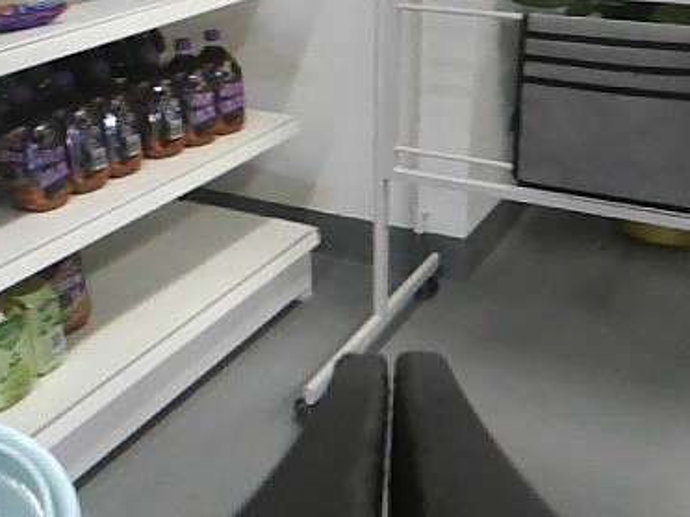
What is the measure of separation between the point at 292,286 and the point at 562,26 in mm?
849

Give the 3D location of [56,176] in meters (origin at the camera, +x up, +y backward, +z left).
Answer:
(0.131, -1.479, 0.457)

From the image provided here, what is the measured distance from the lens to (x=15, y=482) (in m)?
0.36

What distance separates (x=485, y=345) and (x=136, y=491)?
0.73 m

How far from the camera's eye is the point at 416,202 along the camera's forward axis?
208.1 cm

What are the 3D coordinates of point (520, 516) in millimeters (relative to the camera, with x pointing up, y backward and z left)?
(-22, -81, -15)

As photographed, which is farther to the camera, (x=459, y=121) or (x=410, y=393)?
(x=459, y=121)

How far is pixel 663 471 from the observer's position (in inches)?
60.21

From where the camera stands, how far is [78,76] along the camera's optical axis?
5.077ft

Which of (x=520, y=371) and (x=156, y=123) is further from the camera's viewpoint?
(x=520, y=371)

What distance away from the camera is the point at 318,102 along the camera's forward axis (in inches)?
82.06

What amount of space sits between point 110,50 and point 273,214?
2.421ft

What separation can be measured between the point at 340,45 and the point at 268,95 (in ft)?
0.79

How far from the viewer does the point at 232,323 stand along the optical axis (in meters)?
1.81

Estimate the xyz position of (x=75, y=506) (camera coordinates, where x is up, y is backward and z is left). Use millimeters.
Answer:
(-89, -345, 97)

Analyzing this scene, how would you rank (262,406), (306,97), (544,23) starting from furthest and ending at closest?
(306,97)
(262,406)
(544,23)

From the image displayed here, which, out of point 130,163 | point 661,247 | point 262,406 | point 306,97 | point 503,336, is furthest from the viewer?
point 661,247

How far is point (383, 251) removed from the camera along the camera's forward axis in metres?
1.77

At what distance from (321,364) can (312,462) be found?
5.751 ft

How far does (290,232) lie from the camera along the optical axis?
1991 millimetres

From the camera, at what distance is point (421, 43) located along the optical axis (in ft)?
6.23

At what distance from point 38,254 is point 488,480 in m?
1.36
